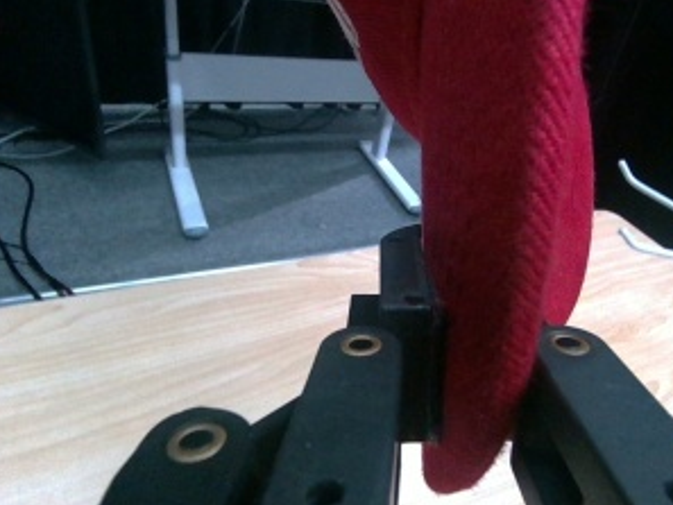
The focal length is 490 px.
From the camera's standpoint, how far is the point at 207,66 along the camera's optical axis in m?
1.536

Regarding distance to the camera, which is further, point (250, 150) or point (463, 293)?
point (250, 150)

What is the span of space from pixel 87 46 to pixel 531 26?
1486 mm

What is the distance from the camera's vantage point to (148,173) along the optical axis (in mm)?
1687

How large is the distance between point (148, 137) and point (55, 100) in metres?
0.416

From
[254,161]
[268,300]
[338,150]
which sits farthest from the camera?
[338,150]

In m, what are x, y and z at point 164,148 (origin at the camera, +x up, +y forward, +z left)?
(0.370, 1.820, 0.603)

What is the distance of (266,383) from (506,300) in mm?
327

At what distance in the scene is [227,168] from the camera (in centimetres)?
177.7

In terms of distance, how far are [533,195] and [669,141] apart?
1.477m

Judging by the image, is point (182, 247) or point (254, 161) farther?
point (254, 161)

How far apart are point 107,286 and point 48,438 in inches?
39.97

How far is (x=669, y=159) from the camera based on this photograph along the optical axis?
4.036ft

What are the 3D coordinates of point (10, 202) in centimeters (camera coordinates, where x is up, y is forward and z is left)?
(13.9, 146.9, 90.1)

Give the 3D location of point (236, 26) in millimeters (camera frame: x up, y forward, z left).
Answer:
(787, 1750, 339)

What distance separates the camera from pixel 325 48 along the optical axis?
74.96 inches

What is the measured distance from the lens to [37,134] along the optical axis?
1766 millimetres

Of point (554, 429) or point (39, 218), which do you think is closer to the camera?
point (554, 429)

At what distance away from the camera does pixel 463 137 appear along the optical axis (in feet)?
0.229

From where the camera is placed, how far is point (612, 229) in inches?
24.99

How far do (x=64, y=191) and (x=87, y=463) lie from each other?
1.418 meters

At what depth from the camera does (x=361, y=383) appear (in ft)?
0.216

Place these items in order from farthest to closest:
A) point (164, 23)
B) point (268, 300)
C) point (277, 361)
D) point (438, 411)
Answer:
point (164, 23) → point (268, 300) → point (277, 361) → point (438, 411)
